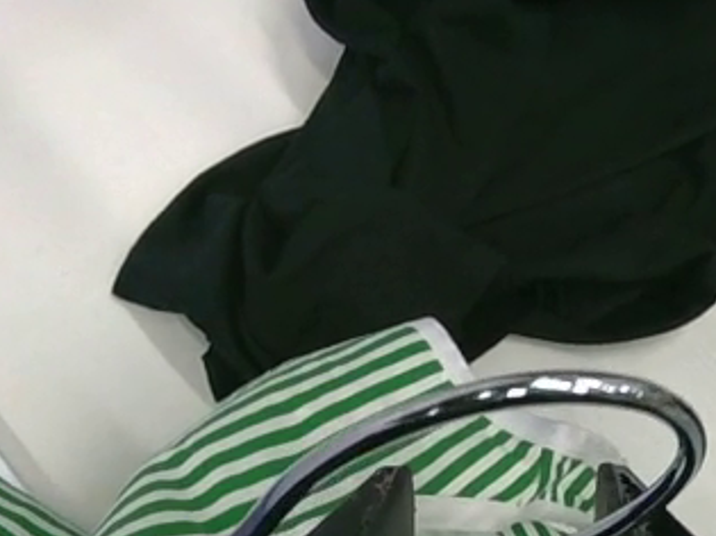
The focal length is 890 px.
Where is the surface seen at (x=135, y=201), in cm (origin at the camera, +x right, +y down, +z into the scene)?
(-10.8, -3.2, 46.8)

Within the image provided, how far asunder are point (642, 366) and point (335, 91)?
209 millimetres

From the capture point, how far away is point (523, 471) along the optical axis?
0.331 m

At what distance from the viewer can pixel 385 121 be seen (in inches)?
17.49

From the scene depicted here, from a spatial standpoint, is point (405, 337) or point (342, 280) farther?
point (342, 280)

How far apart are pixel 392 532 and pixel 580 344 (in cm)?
34.2

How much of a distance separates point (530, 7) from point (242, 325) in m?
0.218

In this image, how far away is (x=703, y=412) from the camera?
0.431m

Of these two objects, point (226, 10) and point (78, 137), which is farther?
point (226, 10)

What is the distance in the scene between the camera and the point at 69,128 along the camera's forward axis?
19.08 inches

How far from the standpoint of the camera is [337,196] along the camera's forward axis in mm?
418

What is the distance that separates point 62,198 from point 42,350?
0.080m

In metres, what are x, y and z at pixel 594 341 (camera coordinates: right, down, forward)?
(0.118, 0.036, 0.434)

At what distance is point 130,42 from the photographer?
51.2 centimetres

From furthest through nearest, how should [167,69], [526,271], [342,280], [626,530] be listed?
[167,69] → [526,271] → [342,280] → [626,530]

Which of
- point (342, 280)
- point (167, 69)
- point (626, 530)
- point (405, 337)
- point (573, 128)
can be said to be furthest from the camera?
point (167, 69)

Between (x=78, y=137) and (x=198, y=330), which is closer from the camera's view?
(x=198, y=330)

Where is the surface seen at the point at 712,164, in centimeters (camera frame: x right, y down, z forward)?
(19.4, -5.8, 47.4)

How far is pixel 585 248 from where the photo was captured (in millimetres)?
433

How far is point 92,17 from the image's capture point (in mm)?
518

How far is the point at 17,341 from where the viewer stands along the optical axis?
43.1 centimetres

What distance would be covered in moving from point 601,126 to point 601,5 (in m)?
0.064

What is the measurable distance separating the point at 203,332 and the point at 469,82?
17.7 cm
